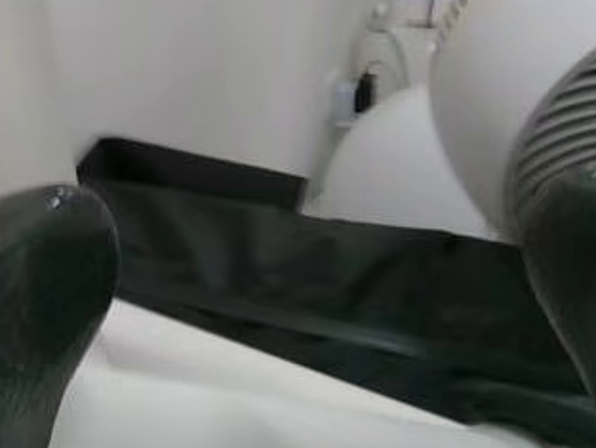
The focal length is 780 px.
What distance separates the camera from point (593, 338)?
0.092m

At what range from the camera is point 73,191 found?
93mm

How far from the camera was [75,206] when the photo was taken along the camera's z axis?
0.090 metres

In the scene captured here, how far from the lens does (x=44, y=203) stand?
86 millimetres

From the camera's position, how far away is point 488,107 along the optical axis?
1.672 ft

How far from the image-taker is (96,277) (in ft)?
0.312

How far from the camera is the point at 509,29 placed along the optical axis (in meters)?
0.501

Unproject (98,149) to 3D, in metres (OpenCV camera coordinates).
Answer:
(-0.160, -0.060, 0.608)

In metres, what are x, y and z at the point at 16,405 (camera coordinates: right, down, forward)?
(-0.025, 0.016, 0.069)

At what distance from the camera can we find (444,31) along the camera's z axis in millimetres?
543

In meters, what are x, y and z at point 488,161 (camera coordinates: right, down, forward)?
(0.126, -0.043, 0.524)

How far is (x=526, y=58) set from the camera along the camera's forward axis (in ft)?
1.614

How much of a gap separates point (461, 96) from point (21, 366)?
0.482 meters
